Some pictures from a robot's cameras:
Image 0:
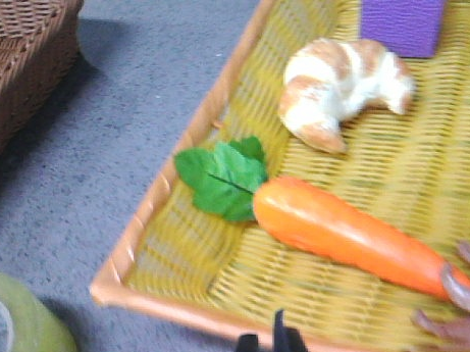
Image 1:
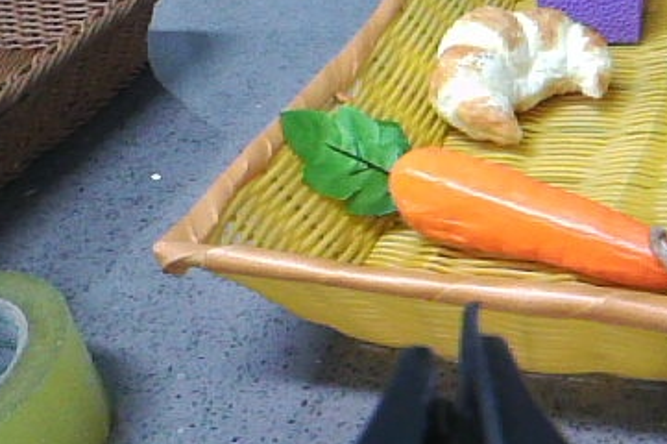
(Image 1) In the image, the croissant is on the right.
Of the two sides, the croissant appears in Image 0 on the right.
